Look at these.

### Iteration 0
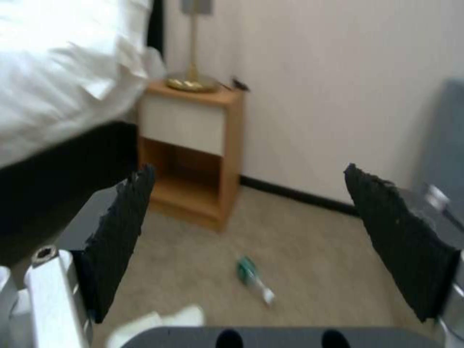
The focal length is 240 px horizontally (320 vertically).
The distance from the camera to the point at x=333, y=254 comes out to 39.0 in.

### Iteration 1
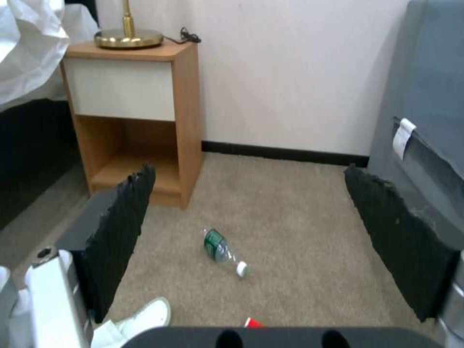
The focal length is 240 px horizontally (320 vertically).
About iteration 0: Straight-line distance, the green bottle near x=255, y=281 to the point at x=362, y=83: 31.4 in.
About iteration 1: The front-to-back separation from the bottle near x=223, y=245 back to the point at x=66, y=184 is 11.4 in.
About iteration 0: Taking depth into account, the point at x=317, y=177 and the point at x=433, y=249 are 47.4 in apart.
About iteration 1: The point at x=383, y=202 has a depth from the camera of 3.8 in.
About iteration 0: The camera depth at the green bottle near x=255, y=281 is 31.7 in.
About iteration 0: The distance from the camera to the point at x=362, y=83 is 41.1 in.
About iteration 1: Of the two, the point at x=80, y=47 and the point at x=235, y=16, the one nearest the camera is the point at x=80, y=47.
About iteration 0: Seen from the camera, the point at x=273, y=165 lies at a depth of 49.8 in.
